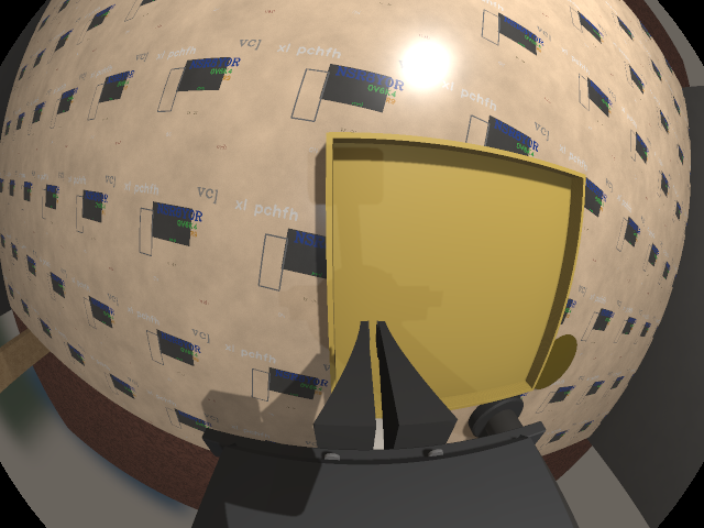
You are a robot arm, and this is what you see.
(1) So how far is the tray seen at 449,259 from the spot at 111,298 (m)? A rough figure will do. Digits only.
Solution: 0.42
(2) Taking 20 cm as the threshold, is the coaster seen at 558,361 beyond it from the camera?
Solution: Yes.
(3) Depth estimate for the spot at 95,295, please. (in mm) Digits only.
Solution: 226
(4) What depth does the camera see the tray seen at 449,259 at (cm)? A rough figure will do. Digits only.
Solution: 22
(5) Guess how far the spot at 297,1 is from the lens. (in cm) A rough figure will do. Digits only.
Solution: 15
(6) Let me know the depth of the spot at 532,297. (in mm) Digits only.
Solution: 238
